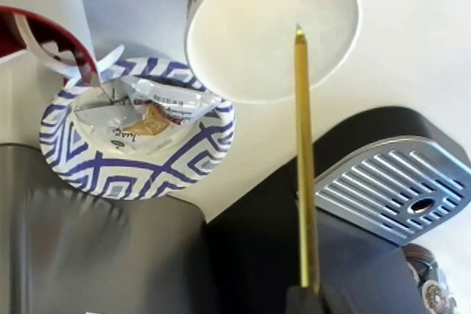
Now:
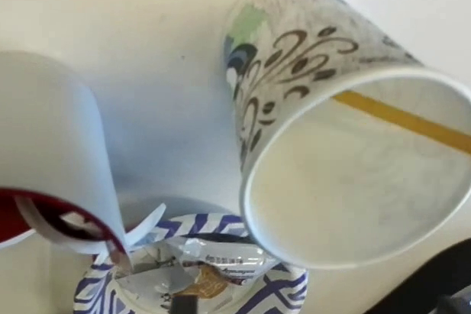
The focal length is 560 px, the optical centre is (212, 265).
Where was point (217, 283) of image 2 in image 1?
[161, 122]
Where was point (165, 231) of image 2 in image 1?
[122, 70]
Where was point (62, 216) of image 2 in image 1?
[43, 44]
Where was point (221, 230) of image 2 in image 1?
[168, 74]
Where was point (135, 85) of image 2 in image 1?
out of view
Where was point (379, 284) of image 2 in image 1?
[294, 142]
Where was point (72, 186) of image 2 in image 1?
[60, 14]
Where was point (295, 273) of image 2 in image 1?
[224, 119]
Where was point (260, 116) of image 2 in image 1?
out of view
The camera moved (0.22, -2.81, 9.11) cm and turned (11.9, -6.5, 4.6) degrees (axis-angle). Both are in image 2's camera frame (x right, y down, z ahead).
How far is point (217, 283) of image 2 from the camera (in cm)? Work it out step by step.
Match in image 1: (161, 122)
Lens distortion: small
Without the rotation = (161, 122) rotated by (-11.9, 6.5, -4.6) degrees = (219, 243)
Disparity in y = 243 - 283 = -40 px
Pixels from centre = 243 - 265 = -22 px
Depth = (focal length * move down - pixels from centre * move ahead) / disparity = (560 * (-2.81) - (-22) * 9.11) / (-40) = (-1573.6 - (-200.42)) / (-40) = -1373.18 / (-40) = 34.3 cm
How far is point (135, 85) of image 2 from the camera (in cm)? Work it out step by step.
Match in image 1: out of view, so can't triangulate
Depth by eye ≈ 27.5 cm
